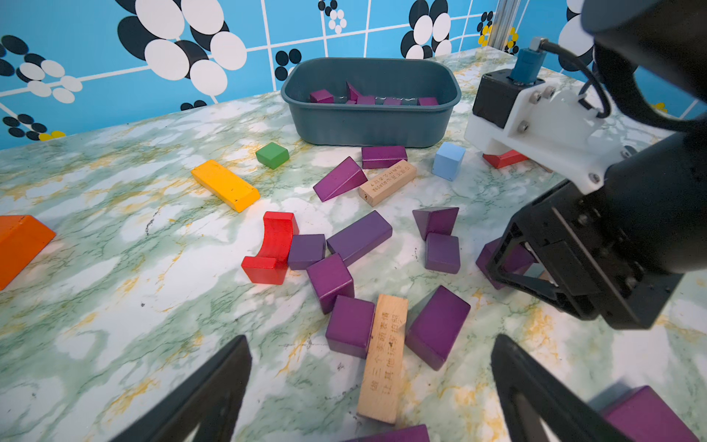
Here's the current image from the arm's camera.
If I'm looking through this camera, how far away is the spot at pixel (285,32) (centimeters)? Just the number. 45.5
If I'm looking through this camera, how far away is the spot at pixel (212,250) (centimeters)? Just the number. 24.7
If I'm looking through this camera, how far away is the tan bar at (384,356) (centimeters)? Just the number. 17.5
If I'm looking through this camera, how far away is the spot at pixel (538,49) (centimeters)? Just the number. 14.4
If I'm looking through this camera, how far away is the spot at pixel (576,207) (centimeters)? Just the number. 12.7
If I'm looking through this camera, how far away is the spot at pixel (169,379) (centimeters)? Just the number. 17.7
